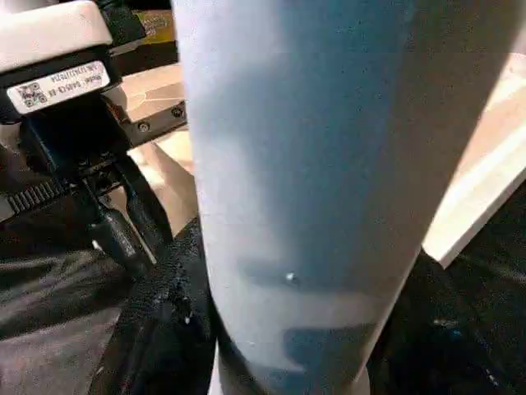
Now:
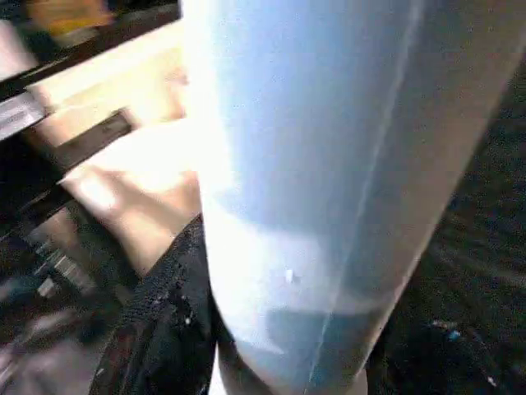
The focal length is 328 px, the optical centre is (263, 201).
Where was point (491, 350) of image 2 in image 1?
on the gripper
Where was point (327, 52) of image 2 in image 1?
out of view
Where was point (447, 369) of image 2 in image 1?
on the gripper
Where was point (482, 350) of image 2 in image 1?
on the gripper
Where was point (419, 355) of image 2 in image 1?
on the gripper
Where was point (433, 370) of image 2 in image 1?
on the gripper
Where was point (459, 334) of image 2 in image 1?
on the gripper
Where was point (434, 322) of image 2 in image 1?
on the gripper
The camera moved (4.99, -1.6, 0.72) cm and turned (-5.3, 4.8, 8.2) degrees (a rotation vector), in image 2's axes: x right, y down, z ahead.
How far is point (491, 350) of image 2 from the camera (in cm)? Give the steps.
In image 1: it moves with the camera, so can't triangulate
Estimated depth ≈ 5.7 cm
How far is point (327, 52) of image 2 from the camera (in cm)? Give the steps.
In image 1: out of view, so can't triangulate
Estimated depth ≈ 3.5 cm
